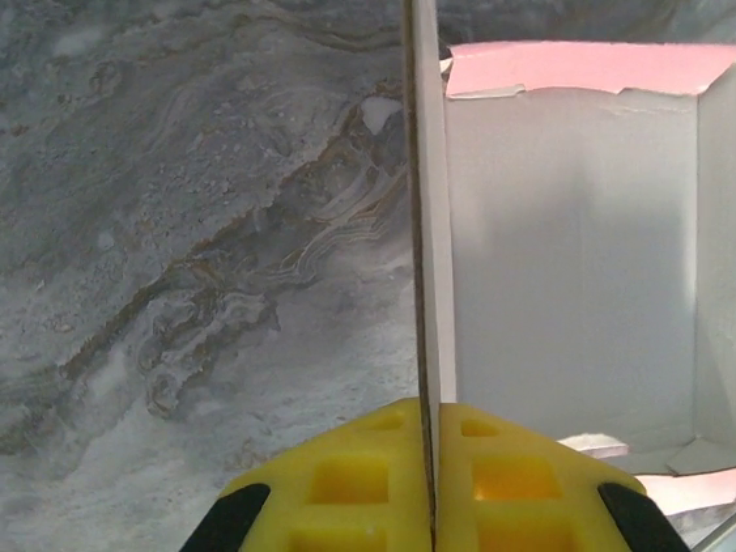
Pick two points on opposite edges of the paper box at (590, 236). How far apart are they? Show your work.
Physical span ~ 19.0 cm
Edge pixels: (590, 43), (590, 432)
Span in pixels = 432 - 43 = 389 px
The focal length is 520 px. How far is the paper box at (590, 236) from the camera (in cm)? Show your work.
Distance from the camera = focal length * physical span / span in pixels = 520 * 19.0 / 389 = 25.4 cm
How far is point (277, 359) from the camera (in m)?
0.30
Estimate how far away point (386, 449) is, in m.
0.07
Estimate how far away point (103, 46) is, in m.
0.29
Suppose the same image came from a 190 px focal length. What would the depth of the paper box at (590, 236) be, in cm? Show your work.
Distance from the camera = focal length * physical span / span in pixels = 190 * 19.0 / 389 = 9.3 cm
